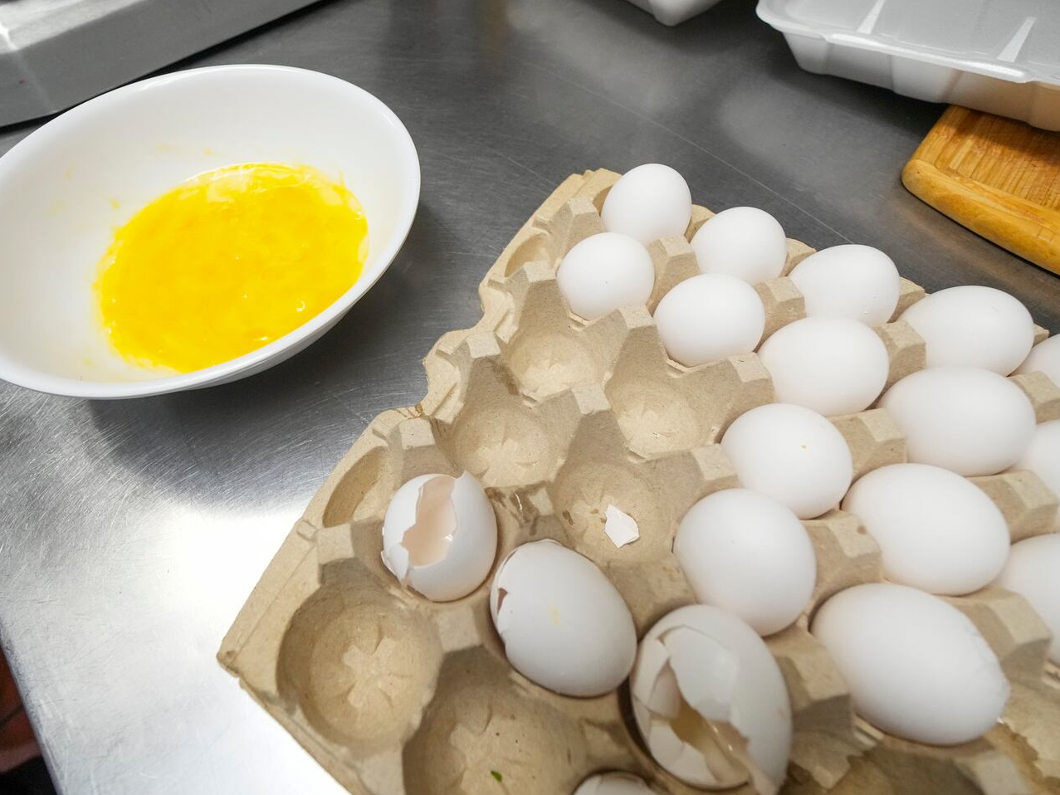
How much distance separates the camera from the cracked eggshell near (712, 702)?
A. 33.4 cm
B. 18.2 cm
B

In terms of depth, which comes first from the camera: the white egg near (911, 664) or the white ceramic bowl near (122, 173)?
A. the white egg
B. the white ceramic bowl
A

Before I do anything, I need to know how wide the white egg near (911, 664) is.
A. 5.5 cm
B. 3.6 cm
B

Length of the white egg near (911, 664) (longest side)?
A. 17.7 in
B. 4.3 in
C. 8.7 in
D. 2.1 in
D

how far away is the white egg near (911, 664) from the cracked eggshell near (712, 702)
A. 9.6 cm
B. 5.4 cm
B

